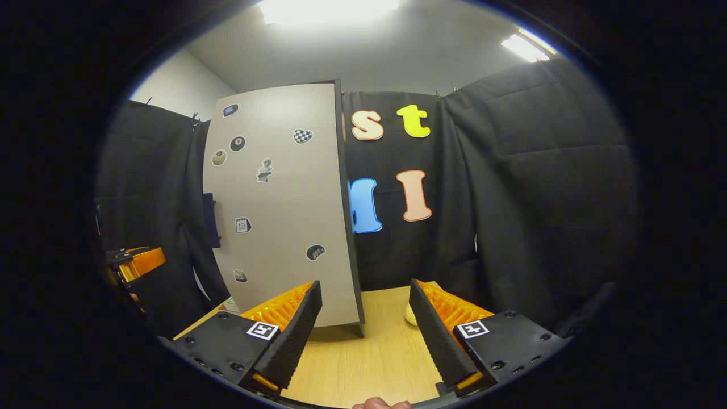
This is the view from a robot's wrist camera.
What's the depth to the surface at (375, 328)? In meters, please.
0.543
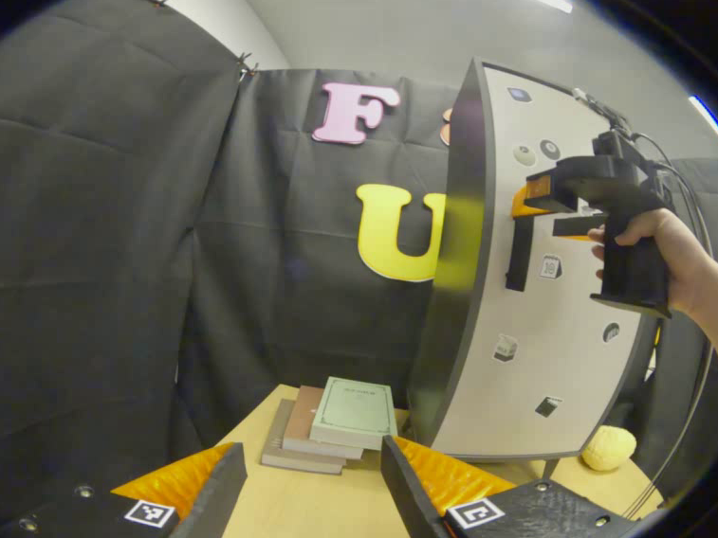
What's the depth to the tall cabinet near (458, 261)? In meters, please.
0.557
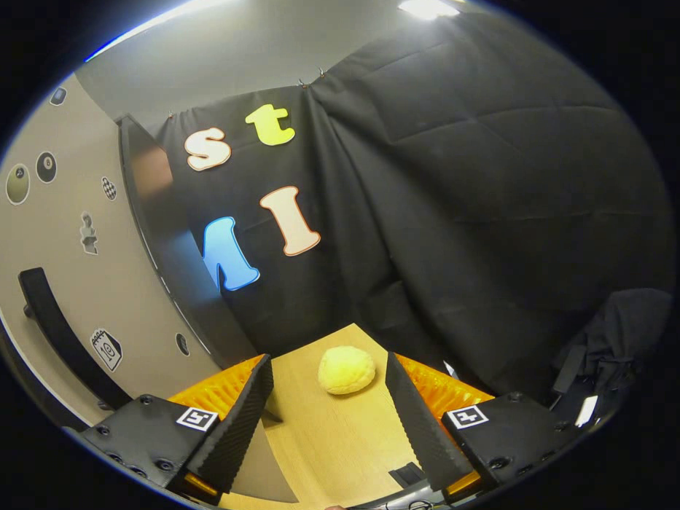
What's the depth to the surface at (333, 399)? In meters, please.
0.549
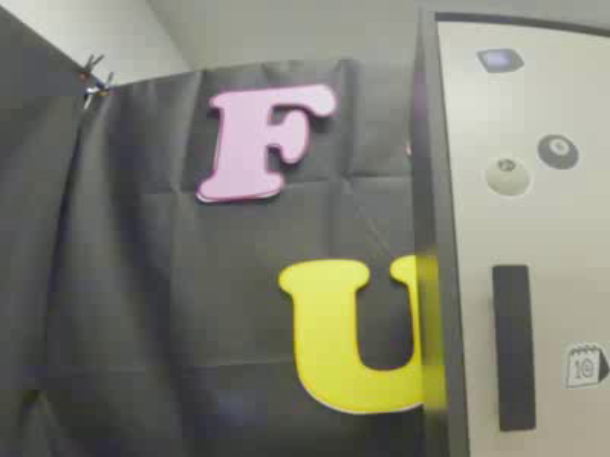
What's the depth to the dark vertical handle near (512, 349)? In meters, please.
0.340
